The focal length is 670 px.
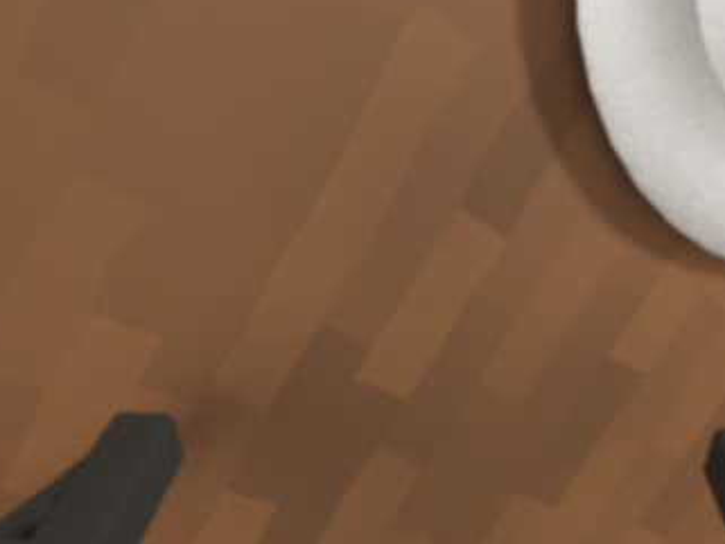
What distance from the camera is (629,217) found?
0.668 ft

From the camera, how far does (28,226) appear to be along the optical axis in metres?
0.186

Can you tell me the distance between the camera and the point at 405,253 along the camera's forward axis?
7.85 inches

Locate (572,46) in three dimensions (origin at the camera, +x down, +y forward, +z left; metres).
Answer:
(-0.064, 0.185, -0.060)

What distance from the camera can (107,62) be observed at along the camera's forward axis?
17.6 cm

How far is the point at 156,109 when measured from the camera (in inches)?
7.09

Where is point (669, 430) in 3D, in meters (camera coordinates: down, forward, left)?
(0.059, 0.233, -0.114)

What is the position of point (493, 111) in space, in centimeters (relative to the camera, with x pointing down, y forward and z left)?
(-4.6, 18.9, -3.8)

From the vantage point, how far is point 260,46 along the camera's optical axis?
0.582ft

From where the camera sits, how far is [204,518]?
0.723 feet

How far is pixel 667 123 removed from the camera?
183 mm

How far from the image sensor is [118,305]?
195 millimetres
